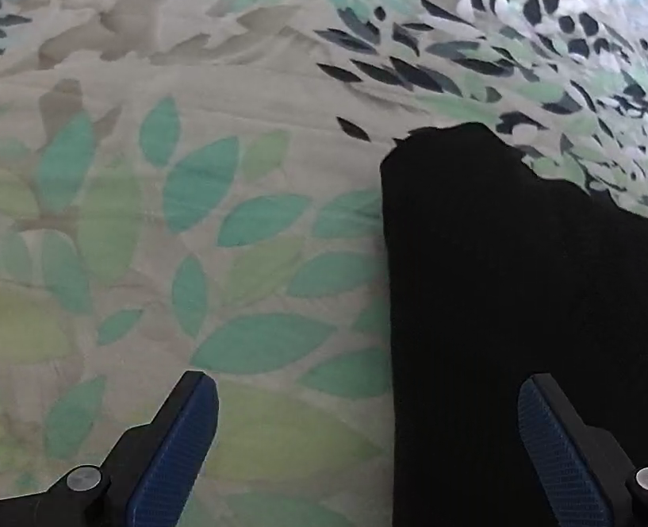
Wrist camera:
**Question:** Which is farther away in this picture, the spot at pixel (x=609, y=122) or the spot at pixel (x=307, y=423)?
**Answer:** the spot at pixel (x=609, y=122)

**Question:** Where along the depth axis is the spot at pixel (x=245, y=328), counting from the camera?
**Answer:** 8 inches

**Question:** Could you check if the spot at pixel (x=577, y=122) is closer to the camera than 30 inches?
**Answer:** yes

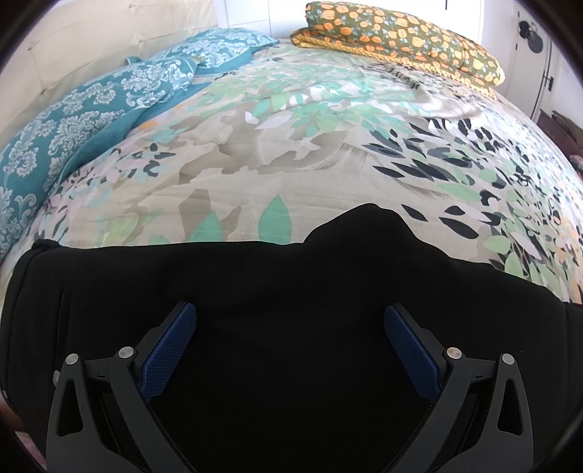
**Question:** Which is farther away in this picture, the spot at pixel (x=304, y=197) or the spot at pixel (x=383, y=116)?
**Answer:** the spot at pixel (x=383, y=116)

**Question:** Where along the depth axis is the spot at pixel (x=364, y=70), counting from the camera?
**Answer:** 19 inches

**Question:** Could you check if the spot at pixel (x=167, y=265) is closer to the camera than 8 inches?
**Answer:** yes

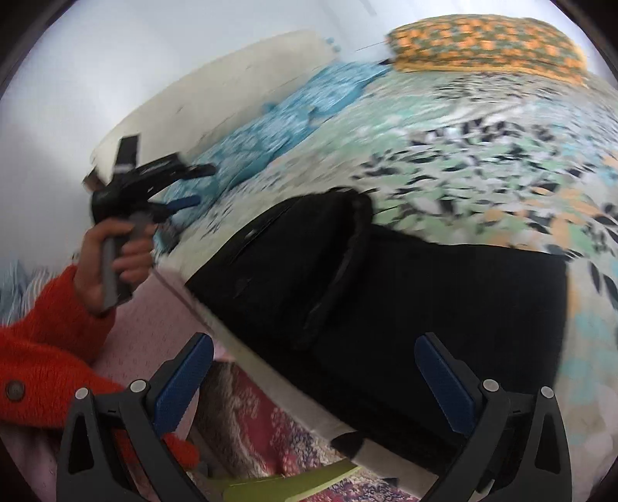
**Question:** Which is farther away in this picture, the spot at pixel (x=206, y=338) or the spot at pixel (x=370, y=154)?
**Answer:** the spot at pixel (x=370, y=154)

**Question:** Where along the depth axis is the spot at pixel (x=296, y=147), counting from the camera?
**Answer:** 27 inches

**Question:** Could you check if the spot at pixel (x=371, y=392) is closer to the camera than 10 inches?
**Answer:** yes

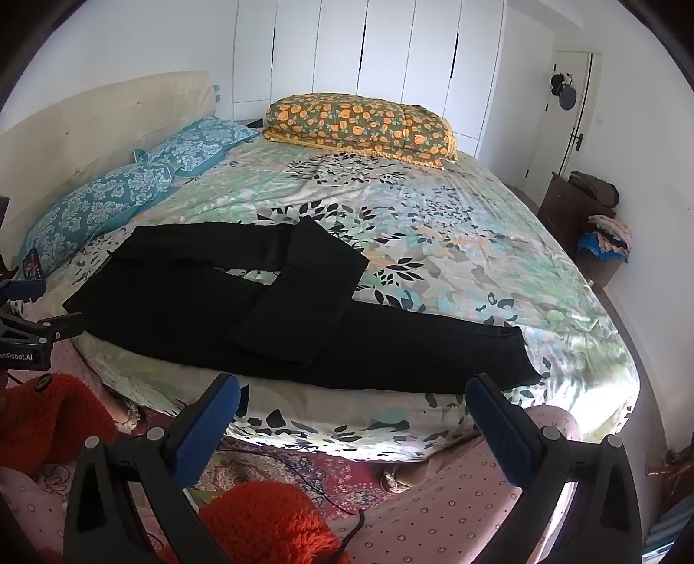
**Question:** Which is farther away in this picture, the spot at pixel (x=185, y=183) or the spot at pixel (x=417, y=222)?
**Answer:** the spot at pixel (x=185, y=183)

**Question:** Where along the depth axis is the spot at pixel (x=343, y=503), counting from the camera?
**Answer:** 21 inches

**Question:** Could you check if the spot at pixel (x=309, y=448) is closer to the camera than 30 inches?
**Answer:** yes

